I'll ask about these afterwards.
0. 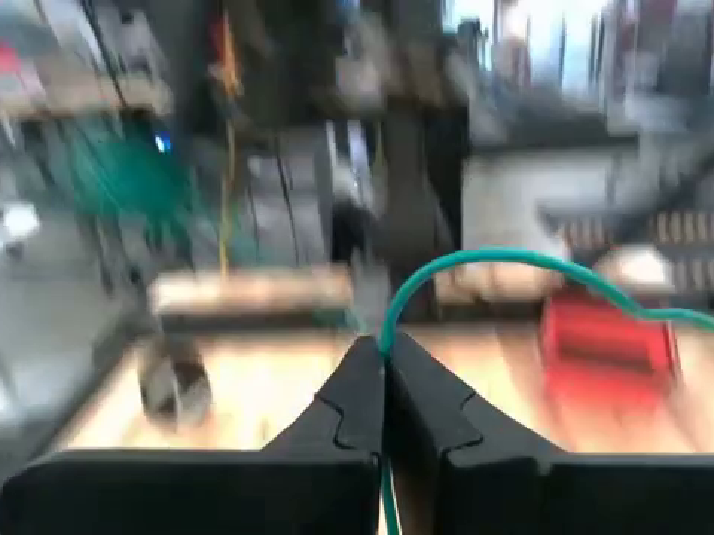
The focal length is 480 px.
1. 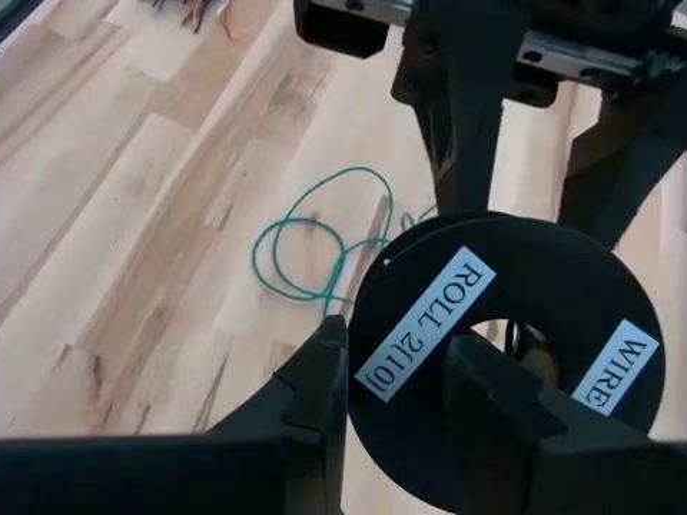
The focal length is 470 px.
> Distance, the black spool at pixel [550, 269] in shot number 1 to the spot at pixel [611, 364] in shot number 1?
1.0 inches
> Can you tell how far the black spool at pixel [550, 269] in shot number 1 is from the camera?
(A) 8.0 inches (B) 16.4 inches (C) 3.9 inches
C
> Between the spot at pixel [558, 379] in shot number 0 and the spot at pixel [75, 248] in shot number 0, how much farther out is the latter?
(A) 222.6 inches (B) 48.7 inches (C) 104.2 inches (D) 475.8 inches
C
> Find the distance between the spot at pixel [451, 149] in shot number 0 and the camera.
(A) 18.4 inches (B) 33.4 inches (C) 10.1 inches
B
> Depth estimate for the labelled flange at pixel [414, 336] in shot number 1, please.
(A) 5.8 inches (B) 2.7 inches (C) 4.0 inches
C
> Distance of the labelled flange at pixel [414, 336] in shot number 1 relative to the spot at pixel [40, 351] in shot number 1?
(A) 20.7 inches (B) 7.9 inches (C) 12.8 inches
C
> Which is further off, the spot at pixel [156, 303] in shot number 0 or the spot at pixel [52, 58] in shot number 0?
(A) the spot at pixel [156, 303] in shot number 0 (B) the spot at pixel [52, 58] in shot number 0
B
